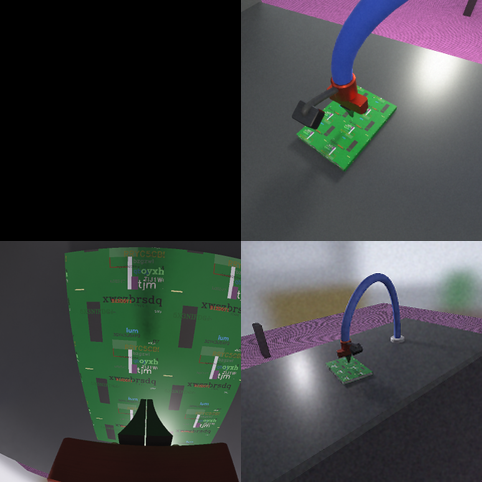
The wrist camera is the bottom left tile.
Which one is more distant from the lens: the surface at (58, 408) or the surface at (68, 374)?
I'd go with the surface at (58, 408).
Which one is more distant from the lens: the surface at (222, 401) or the surface at (202, 323)?
I'd go with the surface at (222, 401).
Which one is more distant from the lens: the book at (162, 334) or the surface at (166, 421)?
I'd go with the surface at (166, 421).
Which one is more distant from the lens: the surface at (124, 398) or the surface at (64, 296)?
I'd go with the surface at (124, 398).
Measure the surface at (58, 408) to the book at (162, 334), straight line.
It comes to 7.4 in.
